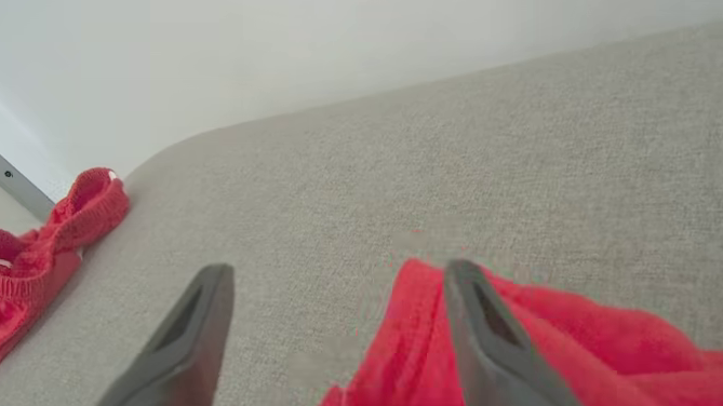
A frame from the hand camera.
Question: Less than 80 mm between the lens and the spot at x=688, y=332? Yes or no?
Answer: No

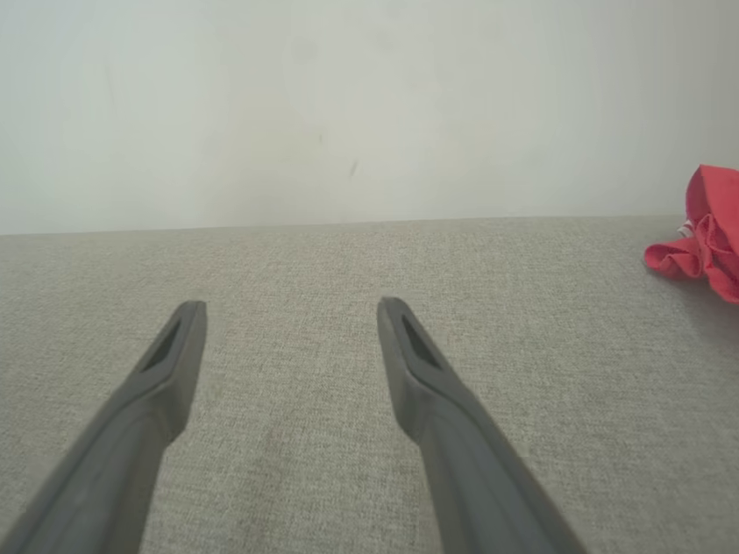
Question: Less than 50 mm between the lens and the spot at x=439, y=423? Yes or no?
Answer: No

